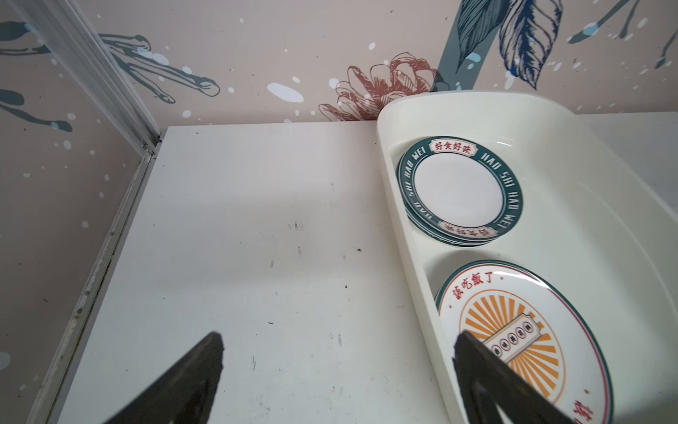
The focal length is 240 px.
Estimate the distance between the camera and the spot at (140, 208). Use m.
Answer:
Looks like 0.354 meters.
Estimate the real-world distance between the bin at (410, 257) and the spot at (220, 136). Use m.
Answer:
~0.388 meters
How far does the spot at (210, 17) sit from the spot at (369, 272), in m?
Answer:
It's about 0.402 meters.
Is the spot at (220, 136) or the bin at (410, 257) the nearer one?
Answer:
The bin at (410, 257) is nearer.
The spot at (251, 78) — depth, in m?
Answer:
It's 0.410 meters away.
